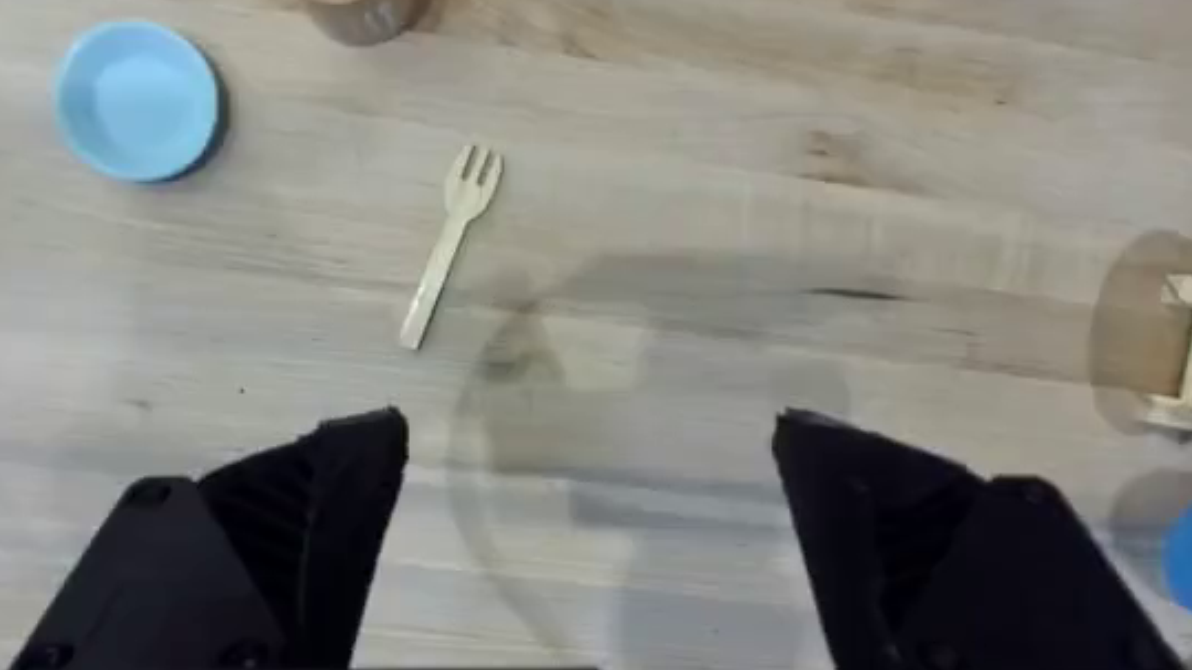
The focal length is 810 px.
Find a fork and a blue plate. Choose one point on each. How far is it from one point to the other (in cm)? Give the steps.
Fork: pixel (450, 248), depth ~ 42.7 cm
Blue plate: pixel (138, 102), depth ~ 41.2 cm
Offset across the image ~ 17.2 cm
Depth offset = 42.7 - 41.2 = 1.5 cm
Distance = sqrt(offset across the image**2 + depth offset**2) = sqrt(17.2**2 + 1.5**2) = 17.3 cm
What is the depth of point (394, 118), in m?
0.423
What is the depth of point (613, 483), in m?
0.446
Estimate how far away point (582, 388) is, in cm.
44.1
